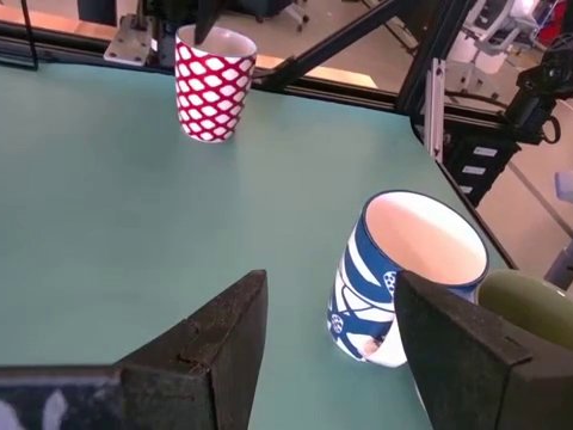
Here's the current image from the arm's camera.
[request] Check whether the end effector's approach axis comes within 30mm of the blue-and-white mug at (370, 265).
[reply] No
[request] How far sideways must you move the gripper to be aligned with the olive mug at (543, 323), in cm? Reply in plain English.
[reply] The left/right displacement of the olive mug at (543, 323) relative to the tool tip is 15.7cm to the right.
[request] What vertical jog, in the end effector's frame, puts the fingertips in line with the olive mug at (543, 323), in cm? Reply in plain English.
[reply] The gripper's vertical error to the olive mug at (543, 323), expressed in its own frame, is 10.0cm down.
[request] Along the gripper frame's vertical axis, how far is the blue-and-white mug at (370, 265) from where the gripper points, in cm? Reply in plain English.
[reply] The gripper's vertical error to the blue-and-white mug at (370, 265), expressed in its own frame, is 4.8cm down.
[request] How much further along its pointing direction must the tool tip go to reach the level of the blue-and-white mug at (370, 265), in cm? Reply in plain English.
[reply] The forward distance from the fingertips along the approach axis to the blue-and-white mug at (370, 265) is 10.8cm.
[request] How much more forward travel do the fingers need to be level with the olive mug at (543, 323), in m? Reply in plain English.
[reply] In the gripper's forward direction, the gap from the tips to the olive mug at (543, 323) measures 0.125m.
